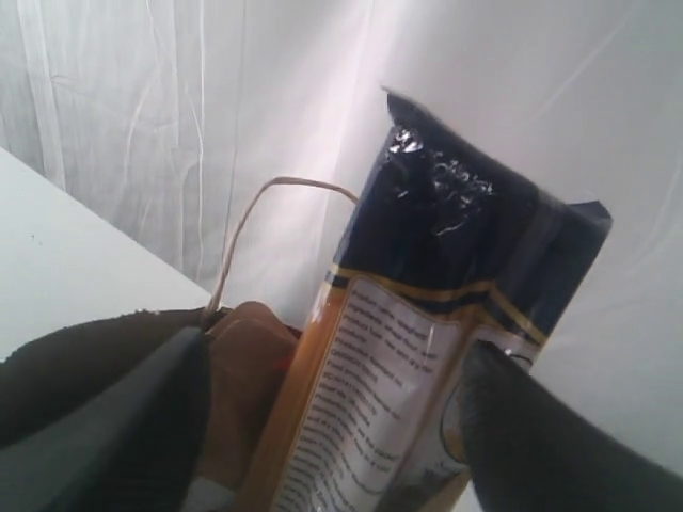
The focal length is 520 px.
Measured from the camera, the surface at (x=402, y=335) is 6.4 in away.
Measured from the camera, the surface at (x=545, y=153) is 15.9 in away.
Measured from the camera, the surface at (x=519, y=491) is 3.5 in away.
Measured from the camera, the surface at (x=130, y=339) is 7.9 in away.
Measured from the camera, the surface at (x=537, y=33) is 14.8 in away.
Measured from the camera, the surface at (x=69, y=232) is 25.5 in away.
